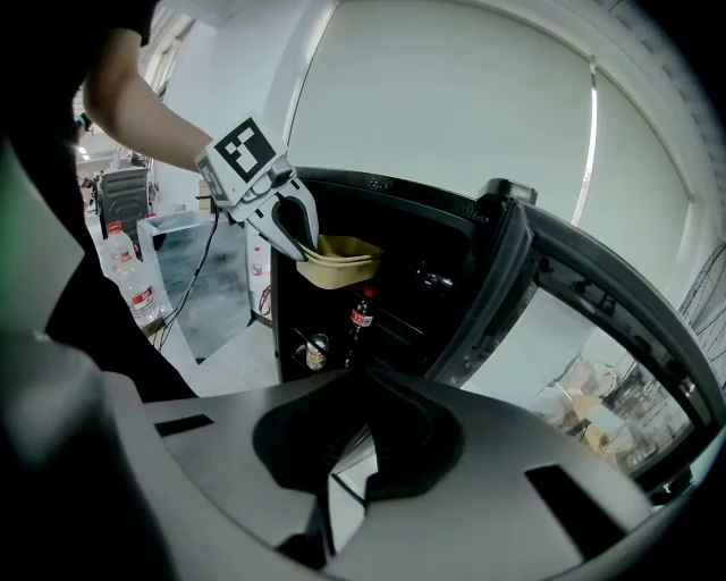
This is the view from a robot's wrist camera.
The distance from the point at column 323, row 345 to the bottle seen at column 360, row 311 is 0.15 meters.
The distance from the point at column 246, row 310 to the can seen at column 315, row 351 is 1.01 meters.
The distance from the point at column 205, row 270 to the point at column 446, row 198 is 1.09 meters.
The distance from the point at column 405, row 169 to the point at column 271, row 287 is 0.85 meters.
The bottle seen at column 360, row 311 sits 0.42 meters from the camera.
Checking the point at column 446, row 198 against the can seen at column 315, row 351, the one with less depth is the point at column 446, row 198.
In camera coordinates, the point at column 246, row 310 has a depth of 1.12 meters.
